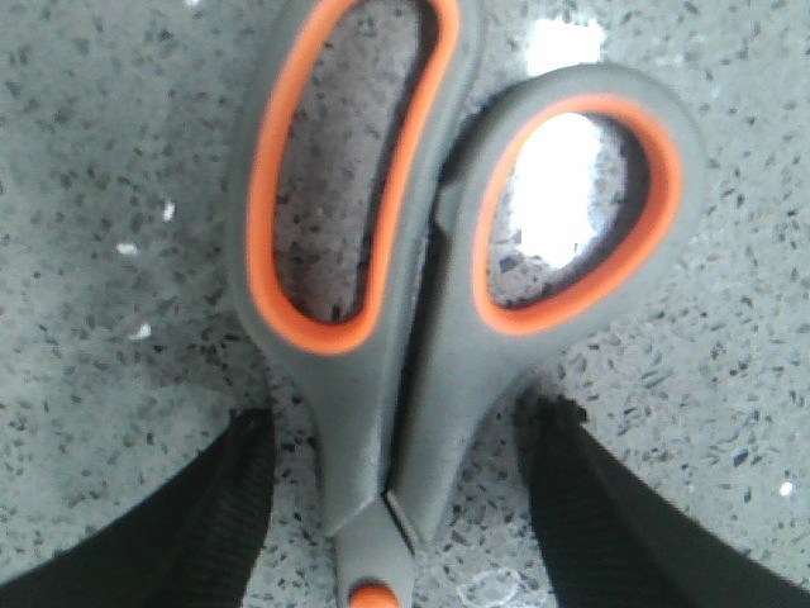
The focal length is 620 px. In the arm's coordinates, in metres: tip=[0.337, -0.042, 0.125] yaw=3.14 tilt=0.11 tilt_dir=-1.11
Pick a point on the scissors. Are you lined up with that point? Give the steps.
Scissors: pixel (395, 431)
Spot straight below the gripper: (404, 445)
Error right in the image ≈ -0.002 m
Error up in the image ≈ 0.002 m
Image right, in the arm's axes = (cos(yaw), sin(yaw)) = (cos(3.14), sin(3.14)) = (-1.000, 0.002)
Image up, in the arm's axes = (-sin(yaw), cos(yaw)) = (-0.002, -1.000)
Move = error right × image right + error up × image up = -0.002 × (-1.000, 0.002) + 0.002 × (-0.002, -1.000) = (0.002, -0.002) m
Goal = tip + move = (0.337, -0.042) + (0.002, -0.002) = (0.339, -0.044) m
Distance to move = √(0.002² + (-0.002)²) = 0.003 m
Lined up (within 0.02 m)? 0.003 < 0.02, so yes
